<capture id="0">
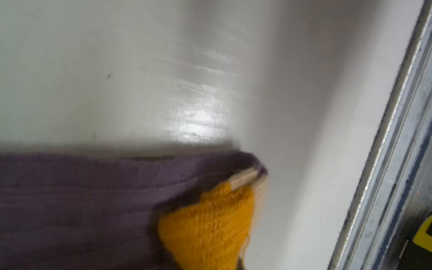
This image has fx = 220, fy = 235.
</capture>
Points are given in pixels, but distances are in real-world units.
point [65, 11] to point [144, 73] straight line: 2.4 cm
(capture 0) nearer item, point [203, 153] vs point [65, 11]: Point [65, 11]
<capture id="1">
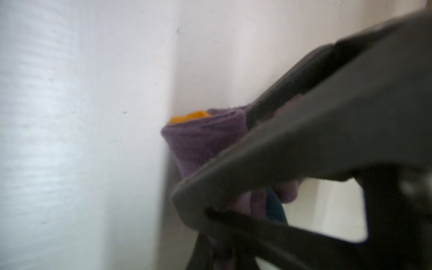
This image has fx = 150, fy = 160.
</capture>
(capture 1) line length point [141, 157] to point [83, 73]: 4.4 cm
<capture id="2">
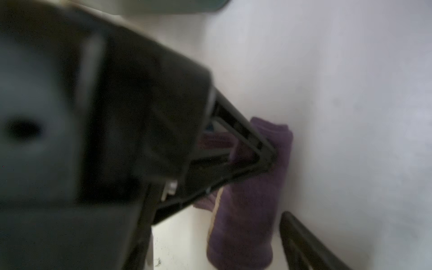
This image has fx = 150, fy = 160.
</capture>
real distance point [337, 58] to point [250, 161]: 7.2 cm
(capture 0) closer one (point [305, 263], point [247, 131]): Point [247, 131]
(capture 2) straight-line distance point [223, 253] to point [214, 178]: 5.4 cm
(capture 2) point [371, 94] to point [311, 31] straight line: 4.5 cm
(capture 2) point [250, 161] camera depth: 9.7 cm
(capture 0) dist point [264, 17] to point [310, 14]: 2.5 cm
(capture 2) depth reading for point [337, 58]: 8.1 cm
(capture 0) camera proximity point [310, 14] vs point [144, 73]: Point [144, 73]
